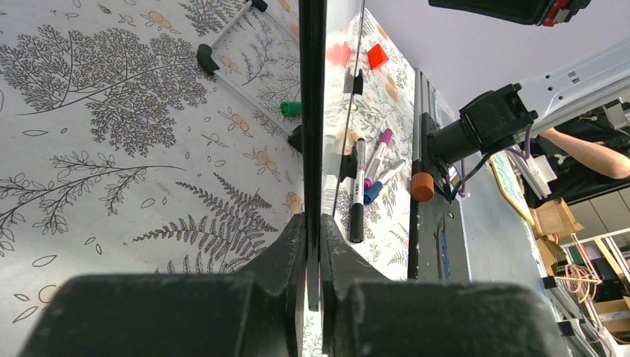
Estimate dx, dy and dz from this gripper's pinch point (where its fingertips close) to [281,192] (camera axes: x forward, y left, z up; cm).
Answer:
(10.4, 2.5, 1.1)

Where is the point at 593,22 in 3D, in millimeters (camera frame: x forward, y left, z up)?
(650, -568, 326)

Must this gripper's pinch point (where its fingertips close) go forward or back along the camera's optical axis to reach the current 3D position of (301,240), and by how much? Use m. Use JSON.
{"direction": "back", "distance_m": 0.042}

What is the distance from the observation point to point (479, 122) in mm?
476

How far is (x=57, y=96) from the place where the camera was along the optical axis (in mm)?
165

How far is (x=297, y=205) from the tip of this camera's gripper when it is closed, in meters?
0.111

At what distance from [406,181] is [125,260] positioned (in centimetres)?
35.7

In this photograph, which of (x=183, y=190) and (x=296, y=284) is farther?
(x=183, y=190)

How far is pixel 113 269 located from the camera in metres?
0.149

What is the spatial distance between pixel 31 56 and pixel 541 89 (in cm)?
54.3

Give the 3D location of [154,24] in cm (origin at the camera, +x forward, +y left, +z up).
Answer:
(23.5, 12.0, 11.6)

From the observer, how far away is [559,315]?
70.7cm

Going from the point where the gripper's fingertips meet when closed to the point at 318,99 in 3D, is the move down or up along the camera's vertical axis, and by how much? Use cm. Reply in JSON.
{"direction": "up", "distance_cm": 4.0}

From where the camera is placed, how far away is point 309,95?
0.264 feet

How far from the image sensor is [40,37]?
172mm

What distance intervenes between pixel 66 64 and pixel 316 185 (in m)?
0.170

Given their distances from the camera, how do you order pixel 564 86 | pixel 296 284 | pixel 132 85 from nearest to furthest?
pixel 296 284 → pixel 132 85 → pixel 564 86

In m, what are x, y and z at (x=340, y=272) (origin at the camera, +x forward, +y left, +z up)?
(0.079, -0.006, -0.022)

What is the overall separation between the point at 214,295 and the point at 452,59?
0.851 meters

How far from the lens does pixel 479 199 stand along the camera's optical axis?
0.656 m

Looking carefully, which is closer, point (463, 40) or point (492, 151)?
point (492, 151)

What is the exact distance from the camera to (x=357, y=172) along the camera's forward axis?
340mm

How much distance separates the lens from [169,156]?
197 mm

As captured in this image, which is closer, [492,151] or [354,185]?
[354,185]

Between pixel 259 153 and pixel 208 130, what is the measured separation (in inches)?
1.75

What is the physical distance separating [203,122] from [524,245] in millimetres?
820

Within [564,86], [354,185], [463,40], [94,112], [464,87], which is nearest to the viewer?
[94,112]
